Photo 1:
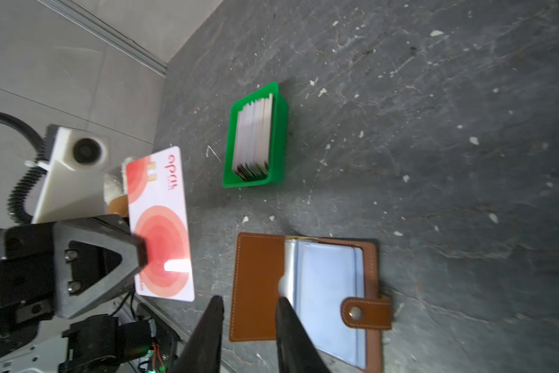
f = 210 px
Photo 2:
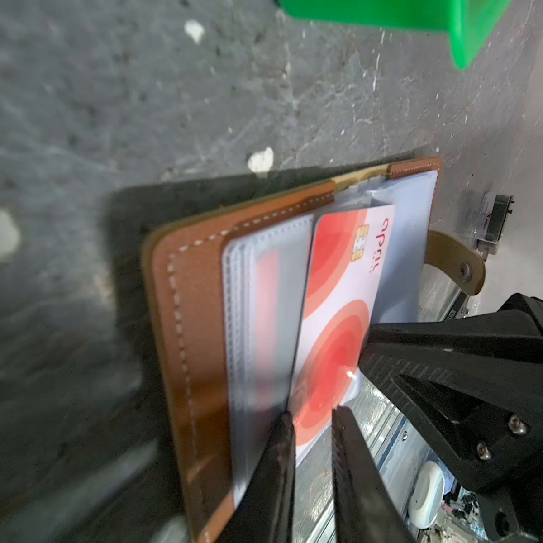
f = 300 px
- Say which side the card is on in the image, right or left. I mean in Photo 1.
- left
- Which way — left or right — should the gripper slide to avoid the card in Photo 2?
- left
